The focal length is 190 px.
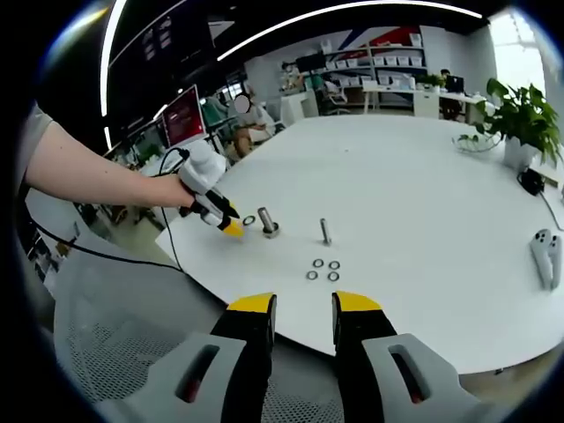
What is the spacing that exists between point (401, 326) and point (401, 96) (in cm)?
526.0

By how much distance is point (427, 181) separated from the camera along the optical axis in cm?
39.6

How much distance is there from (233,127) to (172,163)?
2257 mm

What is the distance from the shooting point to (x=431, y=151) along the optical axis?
0.506 metres

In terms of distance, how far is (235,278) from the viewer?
13.04 inches

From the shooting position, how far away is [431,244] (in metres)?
0.268

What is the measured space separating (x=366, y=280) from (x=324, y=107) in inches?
176.17

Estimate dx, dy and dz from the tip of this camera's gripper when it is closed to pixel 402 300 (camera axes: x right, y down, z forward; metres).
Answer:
(0.143, 0.073, 0.089)

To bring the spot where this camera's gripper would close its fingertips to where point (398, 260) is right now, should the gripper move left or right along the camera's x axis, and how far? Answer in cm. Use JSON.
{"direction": "right", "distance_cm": 16.0}

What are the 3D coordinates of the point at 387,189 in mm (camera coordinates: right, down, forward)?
(224, -57, 416)

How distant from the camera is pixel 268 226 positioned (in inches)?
14.98

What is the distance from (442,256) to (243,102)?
2573 mm

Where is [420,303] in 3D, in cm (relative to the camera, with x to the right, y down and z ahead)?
(18.1, 13.2, 20.2)

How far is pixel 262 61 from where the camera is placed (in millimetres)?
4122

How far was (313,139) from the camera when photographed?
81.4cm

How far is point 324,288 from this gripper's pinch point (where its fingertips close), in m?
0.163

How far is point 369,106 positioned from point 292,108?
2432 millimetres

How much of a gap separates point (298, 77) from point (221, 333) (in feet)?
16.372

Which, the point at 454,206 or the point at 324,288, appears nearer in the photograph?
the point at 324,288

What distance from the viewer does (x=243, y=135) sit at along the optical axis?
2.422m

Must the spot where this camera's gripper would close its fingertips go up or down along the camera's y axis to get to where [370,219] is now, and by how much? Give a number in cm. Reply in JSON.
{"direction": "up", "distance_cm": 4.0}

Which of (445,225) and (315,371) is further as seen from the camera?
(445,225)

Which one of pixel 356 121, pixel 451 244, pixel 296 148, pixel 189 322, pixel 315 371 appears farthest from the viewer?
pixel 356 121

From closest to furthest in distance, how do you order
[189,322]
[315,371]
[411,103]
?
[315,371], [189,322], [411,103]

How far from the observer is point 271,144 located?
0.916m

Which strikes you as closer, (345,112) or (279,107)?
(279,107)

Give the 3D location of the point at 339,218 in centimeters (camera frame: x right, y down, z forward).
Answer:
(9.3, 1.2, 38.5)
